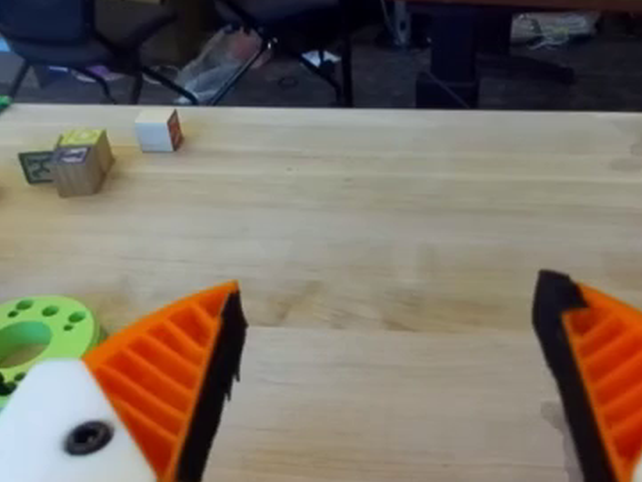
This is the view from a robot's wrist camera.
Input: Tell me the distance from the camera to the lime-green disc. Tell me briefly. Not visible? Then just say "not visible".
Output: Estimated at 413 mm.
